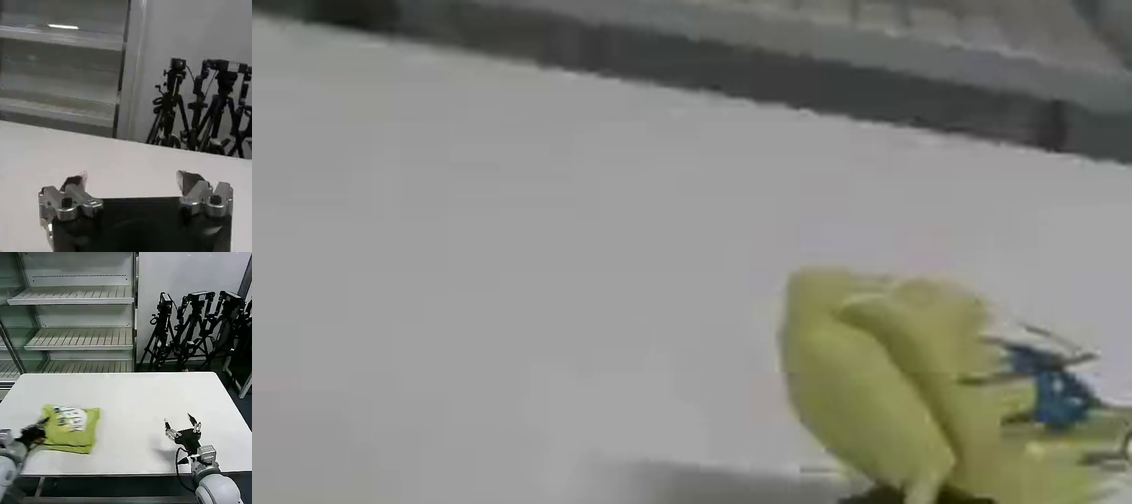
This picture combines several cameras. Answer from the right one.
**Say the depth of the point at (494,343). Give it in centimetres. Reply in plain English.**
The point at (494,343) has a depth from the camera of 35.3 cm.

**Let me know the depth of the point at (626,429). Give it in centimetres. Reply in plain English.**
In camera coordinates, the point at (626,429) has a depth of 31.6 cm.

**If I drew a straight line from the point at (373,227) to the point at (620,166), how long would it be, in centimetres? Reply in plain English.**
The point at (373,227) and the point at (620,166) are 12.0 cm apart.

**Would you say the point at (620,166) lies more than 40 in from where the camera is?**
No.

